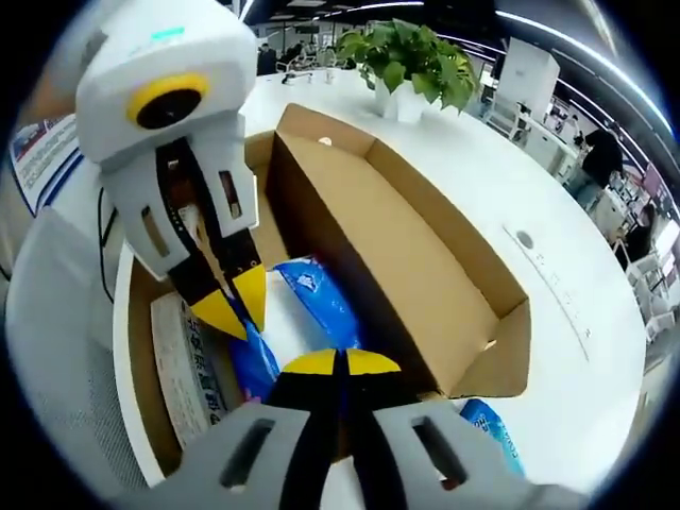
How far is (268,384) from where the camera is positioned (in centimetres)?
11.5

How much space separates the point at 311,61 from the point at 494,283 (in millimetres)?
6619

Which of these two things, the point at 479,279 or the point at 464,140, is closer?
the point at 479,279

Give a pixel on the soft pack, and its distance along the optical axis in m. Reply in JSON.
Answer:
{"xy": [308, 308], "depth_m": 0.141}

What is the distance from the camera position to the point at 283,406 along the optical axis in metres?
0.060

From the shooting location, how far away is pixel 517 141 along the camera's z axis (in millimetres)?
2032

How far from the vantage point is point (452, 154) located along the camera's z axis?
430 millimetres

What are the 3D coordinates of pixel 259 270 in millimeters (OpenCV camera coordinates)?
(-46, 11, 122)

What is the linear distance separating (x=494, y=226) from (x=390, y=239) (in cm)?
24.0

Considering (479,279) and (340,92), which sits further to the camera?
(340,92)

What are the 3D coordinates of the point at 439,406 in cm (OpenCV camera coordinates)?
(3.0, 4.7, 5.1)

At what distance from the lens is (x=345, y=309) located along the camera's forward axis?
0.139 metres

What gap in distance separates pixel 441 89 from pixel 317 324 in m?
0.569

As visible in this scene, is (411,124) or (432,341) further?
(411,124)

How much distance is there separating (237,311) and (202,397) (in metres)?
0.064

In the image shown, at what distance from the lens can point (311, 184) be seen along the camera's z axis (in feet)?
0.548

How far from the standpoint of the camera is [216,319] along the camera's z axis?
0.107 m

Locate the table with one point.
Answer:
(563, 255)

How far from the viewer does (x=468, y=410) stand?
118 millimetres
